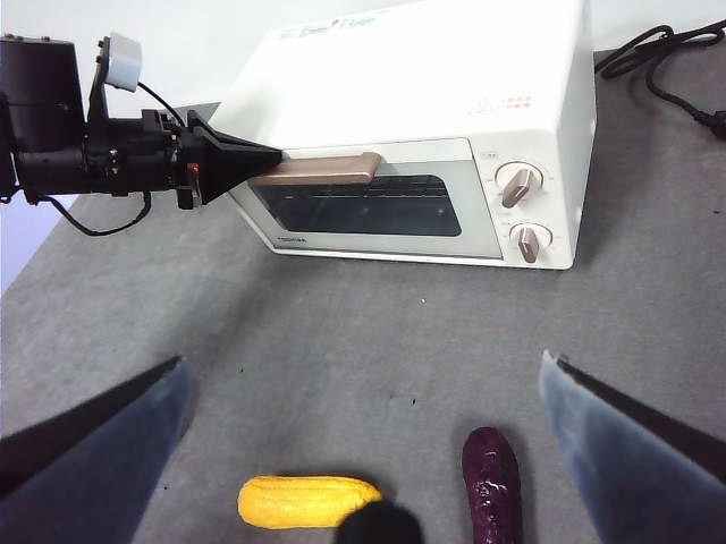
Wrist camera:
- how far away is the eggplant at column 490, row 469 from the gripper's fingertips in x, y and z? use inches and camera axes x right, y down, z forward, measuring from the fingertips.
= (3.6, 5.1, 10.4)
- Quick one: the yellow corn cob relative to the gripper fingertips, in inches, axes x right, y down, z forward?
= (-3.3, 6.9, 12.2)
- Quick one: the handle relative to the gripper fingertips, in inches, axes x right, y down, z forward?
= (-1.6, -4.4, 12.2)
